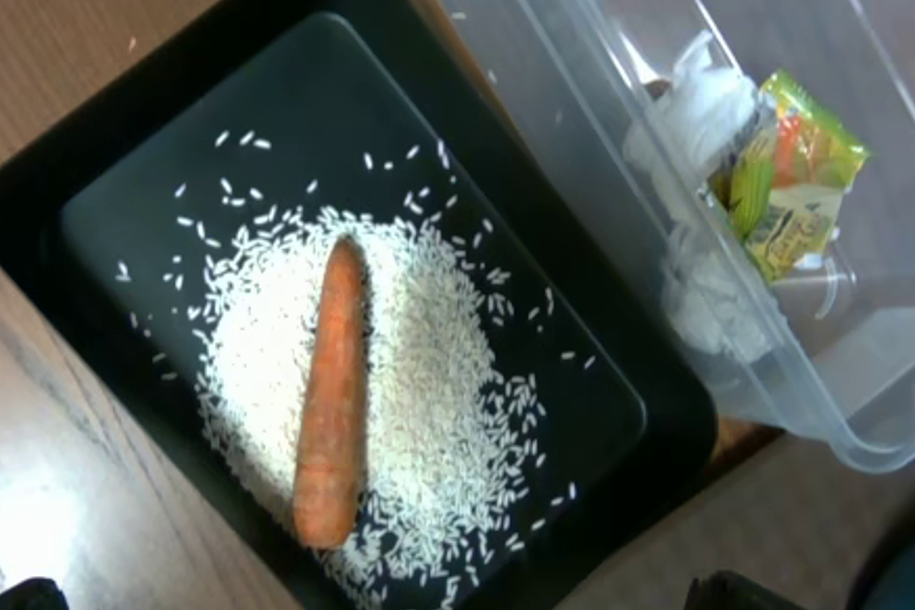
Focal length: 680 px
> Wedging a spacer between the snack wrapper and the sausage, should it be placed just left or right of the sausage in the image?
right
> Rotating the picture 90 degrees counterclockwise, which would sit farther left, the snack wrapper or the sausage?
the snack wrapper
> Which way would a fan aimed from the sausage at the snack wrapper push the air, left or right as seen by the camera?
right
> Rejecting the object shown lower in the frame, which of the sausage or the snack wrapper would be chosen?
the snack wrapper
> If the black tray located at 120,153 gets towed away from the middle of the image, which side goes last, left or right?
right
